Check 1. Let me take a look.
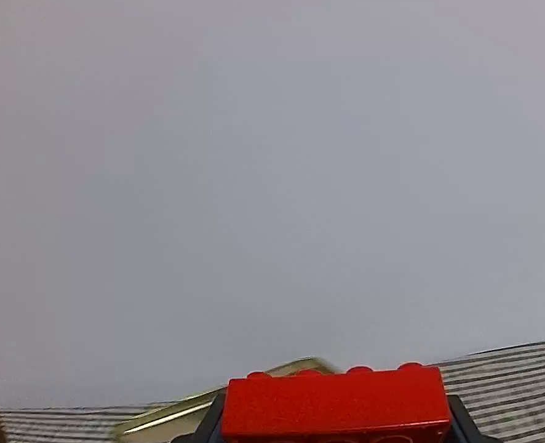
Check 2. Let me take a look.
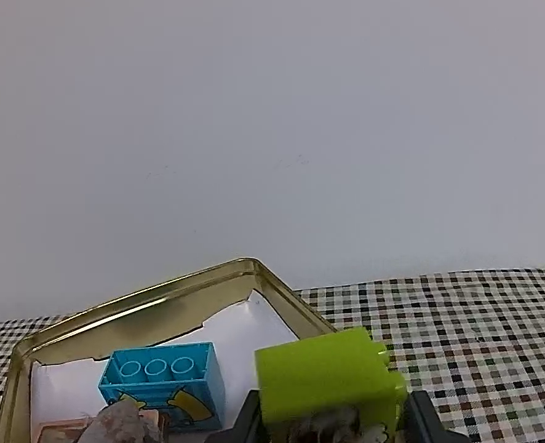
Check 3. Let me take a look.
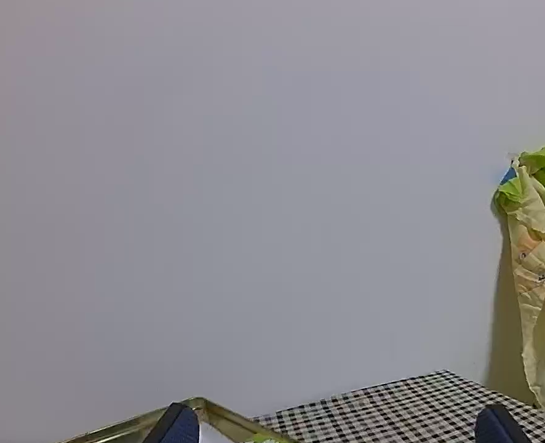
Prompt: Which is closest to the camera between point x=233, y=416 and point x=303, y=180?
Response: Point x=233, y=416.

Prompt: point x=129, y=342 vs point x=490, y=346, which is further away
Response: Point x=490, y=346.

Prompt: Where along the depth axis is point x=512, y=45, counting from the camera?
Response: 525 millimetres.

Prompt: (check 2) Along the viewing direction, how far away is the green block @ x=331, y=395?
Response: 94 millimetres.

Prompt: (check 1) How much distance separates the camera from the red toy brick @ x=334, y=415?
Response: 90 millimetres.

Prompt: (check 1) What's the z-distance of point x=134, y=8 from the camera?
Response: 343 millimetres.

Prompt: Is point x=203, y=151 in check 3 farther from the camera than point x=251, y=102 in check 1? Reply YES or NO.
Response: YES.

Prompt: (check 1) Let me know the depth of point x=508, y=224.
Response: 338 millimetres.

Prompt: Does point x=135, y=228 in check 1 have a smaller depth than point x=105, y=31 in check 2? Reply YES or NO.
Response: NO.

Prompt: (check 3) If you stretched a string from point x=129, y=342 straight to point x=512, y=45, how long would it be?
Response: 744 millimetres.

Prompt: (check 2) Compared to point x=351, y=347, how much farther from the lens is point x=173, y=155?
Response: 193 millimetres.

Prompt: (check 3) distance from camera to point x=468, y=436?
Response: 272 millimetres.

